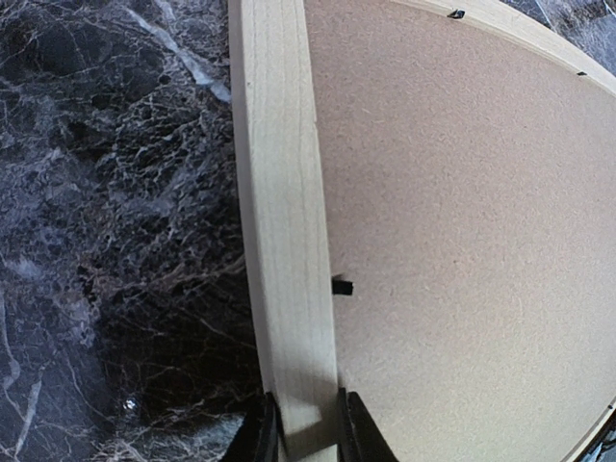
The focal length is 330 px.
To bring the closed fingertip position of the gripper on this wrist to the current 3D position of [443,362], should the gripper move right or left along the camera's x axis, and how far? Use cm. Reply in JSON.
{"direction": "right", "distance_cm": 5.4}

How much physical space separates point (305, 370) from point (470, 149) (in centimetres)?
10.4

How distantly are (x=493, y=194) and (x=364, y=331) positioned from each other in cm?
8.0

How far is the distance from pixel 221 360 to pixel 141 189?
0.199 feet

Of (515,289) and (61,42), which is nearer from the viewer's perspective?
(61,42)

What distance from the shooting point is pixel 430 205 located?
0.113 m

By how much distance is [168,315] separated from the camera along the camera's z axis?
0.096 m

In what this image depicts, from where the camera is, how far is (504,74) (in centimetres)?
12.8

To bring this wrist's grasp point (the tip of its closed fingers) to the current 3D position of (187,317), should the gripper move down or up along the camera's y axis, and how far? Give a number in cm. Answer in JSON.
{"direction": "up", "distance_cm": 2.7}

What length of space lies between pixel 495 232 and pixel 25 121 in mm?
180

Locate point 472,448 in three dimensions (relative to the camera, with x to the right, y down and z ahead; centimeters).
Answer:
(8.6, 10.8, 12.5)

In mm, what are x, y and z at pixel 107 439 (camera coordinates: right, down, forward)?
(-70, 75, 89)

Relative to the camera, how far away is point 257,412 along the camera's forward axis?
0.256 feet

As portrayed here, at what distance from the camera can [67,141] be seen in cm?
8.2

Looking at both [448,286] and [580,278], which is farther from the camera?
[580,278]

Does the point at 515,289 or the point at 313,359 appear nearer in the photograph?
the point at 313,359

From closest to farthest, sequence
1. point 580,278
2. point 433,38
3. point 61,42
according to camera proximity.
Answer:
point 61,42 < point 433,38 < point 580,278

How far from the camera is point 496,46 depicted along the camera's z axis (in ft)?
0.413

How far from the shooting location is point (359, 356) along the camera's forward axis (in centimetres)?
10.3

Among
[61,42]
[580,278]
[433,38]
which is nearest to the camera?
[61,42]

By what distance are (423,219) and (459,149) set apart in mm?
35

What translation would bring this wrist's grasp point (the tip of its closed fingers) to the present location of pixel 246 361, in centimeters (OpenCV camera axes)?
(-2.0, -1.1, 1.3)

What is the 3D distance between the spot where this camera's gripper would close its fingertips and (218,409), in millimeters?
34

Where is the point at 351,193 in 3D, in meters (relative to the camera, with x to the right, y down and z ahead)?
(0.016, -0.012, 0.103)

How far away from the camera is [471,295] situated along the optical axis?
0.389ft

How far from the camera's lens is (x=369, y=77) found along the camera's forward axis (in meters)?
0.105

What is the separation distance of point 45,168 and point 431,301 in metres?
0.139
